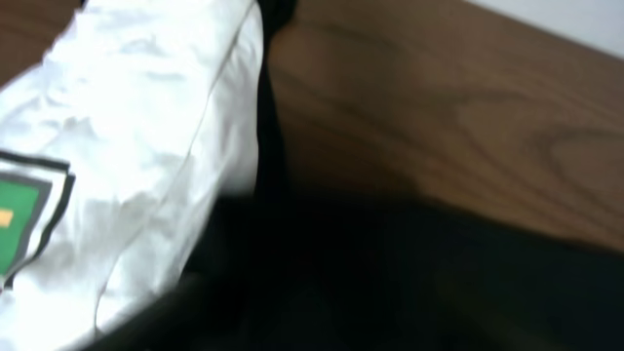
To reach the white T-shirt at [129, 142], the hand has to go left.
The forward offset of the white T-shirt from the gripper's fingertips along the approach axis is 11.2 cm.
